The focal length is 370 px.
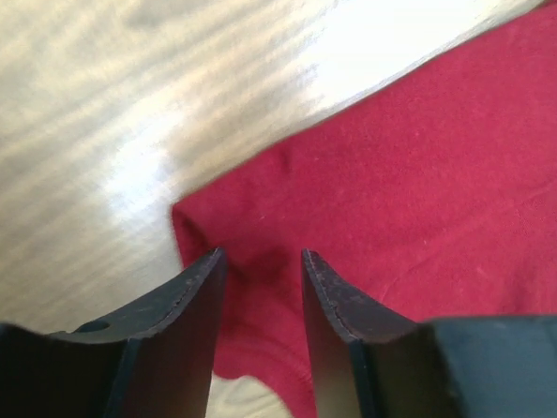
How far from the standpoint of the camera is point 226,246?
16.4cm

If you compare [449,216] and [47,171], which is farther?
[449,216]

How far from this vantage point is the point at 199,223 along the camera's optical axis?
0.160 m

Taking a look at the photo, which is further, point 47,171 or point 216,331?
point 47,171

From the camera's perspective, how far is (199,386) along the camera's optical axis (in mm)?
99

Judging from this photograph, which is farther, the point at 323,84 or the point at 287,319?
the point at 287,319

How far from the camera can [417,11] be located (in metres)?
0.153

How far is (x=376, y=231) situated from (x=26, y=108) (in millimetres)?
156

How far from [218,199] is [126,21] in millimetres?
77

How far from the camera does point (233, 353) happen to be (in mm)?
177

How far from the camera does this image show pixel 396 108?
16.1 cm

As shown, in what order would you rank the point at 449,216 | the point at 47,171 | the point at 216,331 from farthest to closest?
1. the point at 449,216
2. the point at 47,171
3. the point at 216,331

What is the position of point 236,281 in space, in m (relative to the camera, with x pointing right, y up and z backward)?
(-0.019, -0.034, -0.170)

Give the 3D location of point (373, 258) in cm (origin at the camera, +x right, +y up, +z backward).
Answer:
(4.6, -2.4, -17.6)

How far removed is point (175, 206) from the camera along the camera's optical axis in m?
0.157

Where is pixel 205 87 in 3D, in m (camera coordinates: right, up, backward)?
(-0.029, 0.049, -0.149)

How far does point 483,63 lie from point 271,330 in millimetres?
156

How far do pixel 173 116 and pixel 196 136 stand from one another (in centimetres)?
1.2

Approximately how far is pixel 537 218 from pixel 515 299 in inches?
1.75

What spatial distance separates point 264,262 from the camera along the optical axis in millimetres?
169

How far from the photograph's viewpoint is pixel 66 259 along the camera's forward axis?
158 millimetres

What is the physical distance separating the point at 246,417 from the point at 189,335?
0.128m

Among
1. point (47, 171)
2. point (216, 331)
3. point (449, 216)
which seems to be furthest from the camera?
point (449, 216)
